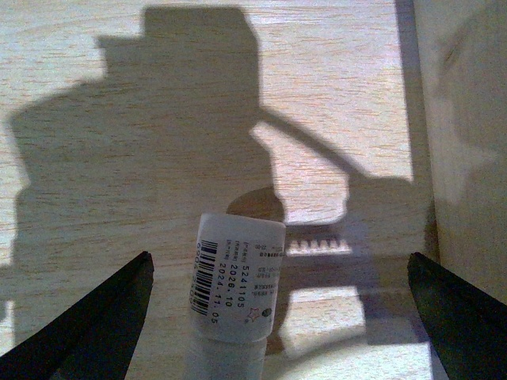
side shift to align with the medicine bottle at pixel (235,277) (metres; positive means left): +0.013
